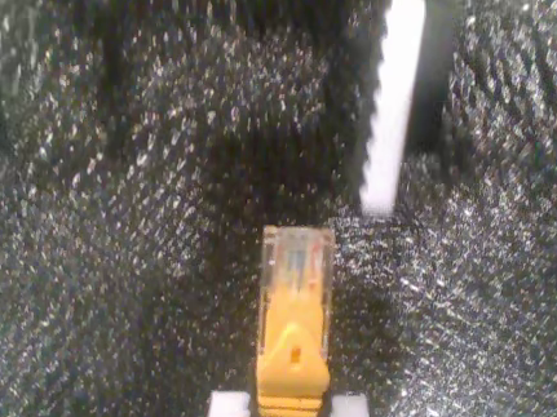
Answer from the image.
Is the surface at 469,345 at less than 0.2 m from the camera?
Nope.
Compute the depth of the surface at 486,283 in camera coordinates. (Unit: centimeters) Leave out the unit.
37.8
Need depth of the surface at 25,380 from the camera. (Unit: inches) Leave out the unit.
15.4
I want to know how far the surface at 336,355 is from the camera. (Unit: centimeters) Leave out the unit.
37.9
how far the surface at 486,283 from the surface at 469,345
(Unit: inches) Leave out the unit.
1.2
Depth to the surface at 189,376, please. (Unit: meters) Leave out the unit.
0.382
